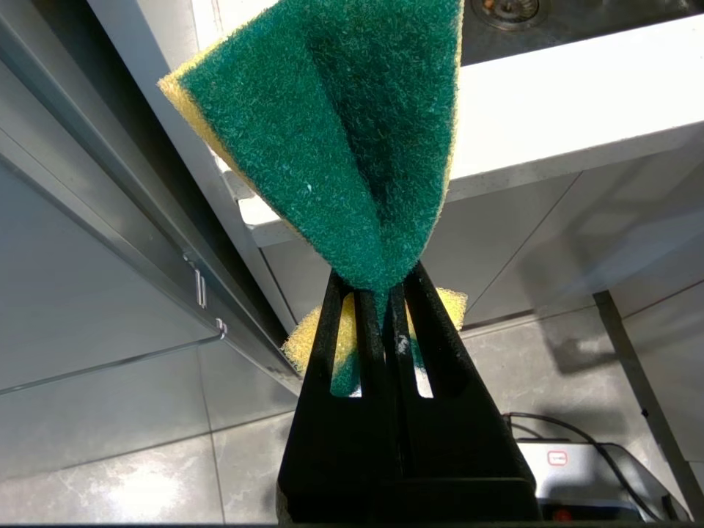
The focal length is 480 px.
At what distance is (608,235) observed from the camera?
67.2 centimetres

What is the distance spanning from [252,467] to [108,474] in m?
0.323

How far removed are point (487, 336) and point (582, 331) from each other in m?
0.218

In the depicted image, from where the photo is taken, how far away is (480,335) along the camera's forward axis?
3.580 feet

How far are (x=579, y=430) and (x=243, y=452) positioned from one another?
28.84 inches

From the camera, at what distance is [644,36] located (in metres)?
0.413

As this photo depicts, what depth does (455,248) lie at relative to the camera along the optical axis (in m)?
0.592

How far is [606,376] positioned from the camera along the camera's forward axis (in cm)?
105.4

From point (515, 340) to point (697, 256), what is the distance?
395mm

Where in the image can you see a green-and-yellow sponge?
(336, 139)

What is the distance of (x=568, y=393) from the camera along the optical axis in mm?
1042

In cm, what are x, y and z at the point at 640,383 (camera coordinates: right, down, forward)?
(62.1, 25.7, 103.4)

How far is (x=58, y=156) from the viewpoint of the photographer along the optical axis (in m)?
0.196

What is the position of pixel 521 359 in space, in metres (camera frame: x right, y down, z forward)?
(0.378, 0.215, 1.071)

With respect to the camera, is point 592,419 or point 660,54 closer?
point 660,54

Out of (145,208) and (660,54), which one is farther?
(660,54)

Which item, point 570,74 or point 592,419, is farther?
point 592,419

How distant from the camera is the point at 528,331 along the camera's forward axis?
1093 millimetres
